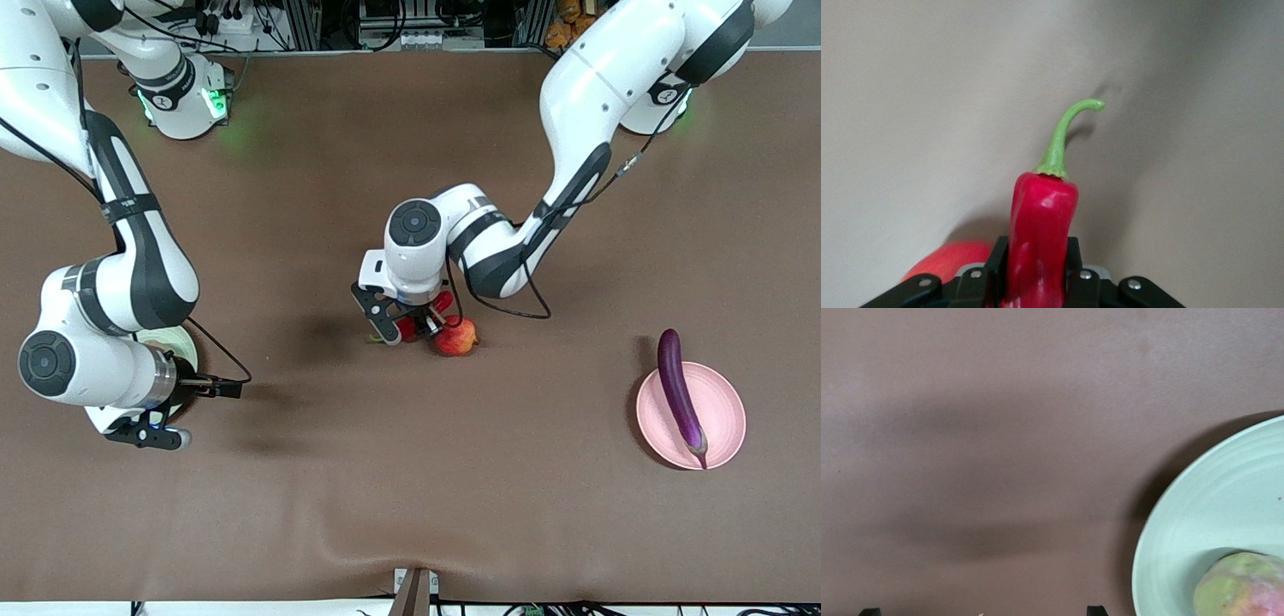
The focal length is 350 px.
- the peach seen at (1249, 610) horizontal side vs hand: right
- measured depth of the peach seen at (1249, 610) (cm): 21.2
